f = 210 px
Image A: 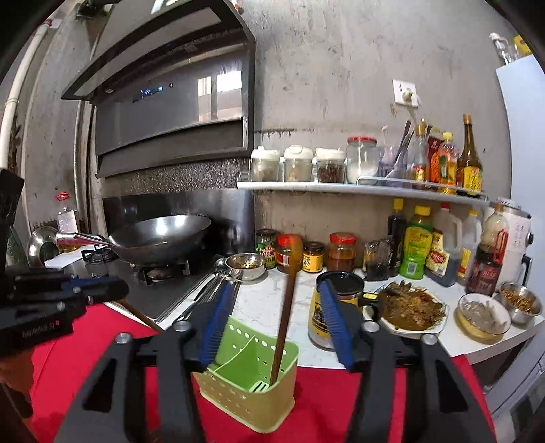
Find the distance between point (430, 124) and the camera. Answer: 48.4 centimetres
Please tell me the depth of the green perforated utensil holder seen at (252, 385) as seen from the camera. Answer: 26.1 centimetres
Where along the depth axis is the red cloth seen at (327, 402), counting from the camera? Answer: 23.3 centimetres
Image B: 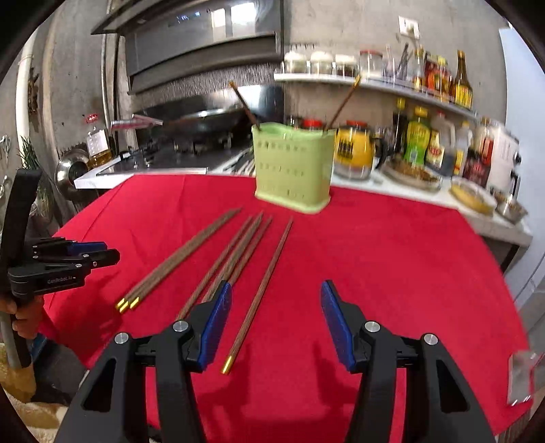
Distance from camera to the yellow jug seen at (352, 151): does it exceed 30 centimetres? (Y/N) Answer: Y
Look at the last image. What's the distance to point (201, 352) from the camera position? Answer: 6.5 centimetres
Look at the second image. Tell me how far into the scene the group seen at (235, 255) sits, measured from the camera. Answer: 26.9 centimetres
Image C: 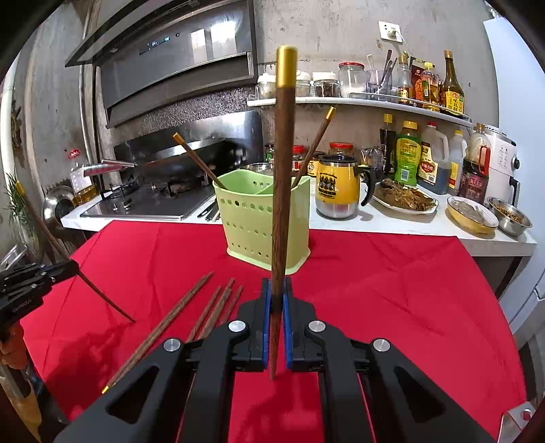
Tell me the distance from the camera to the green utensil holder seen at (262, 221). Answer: 29.0 centimetres
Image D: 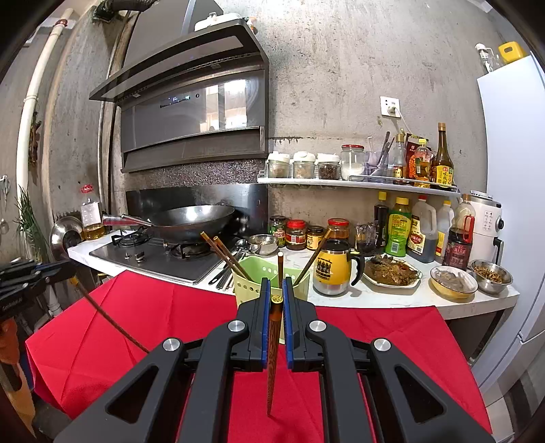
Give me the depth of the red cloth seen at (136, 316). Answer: 40.3 centimetres
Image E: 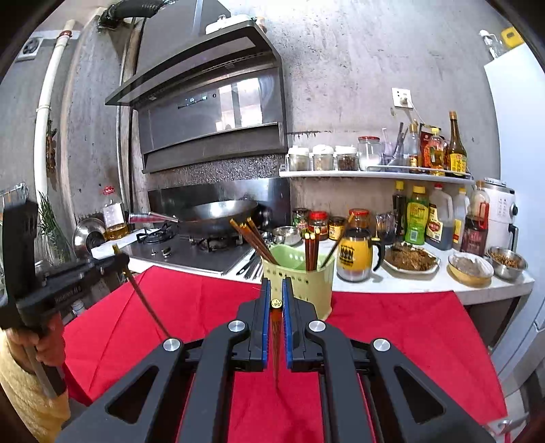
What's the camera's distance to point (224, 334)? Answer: 7.2 centimetres
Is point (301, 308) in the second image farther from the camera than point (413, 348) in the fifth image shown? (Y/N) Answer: N
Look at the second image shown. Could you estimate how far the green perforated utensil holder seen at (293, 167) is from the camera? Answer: 33.2 centimetres
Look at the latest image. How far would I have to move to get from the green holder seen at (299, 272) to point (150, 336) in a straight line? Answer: 35.5 centimetres
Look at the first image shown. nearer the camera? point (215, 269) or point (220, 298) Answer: point (220, 298)
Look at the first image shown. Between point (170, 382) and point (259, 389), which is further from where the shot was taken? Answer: point (259, 389)
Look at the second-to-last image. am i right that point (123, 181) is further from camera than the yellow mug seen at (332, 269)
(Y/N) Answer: Y
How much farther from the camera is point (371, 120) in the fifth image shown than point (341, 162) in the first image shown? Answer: 18.3 centimetres
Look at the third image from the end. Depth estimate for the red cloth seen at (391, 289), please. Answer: 26.6 centimetres
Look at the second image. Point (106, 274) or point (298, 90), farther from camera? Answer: point (298, 90)
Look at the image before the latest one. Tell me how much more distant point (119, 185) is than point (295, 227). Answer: 24.2 centimetres
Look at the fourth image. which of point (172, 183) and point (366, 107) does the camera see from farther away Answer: point (172, 183)
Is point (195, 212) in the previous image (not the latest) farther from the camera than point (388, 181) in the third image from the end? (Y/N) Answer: Y
